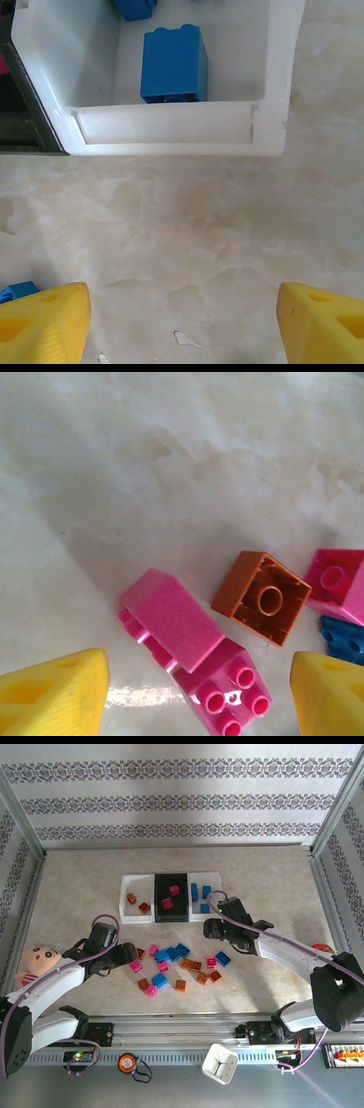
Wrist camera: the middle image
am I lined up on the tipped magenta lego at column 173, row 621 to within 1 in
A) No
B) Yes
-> B) Yes
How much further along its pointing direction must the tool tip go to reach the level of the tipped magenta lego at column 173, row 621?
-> 14 mm
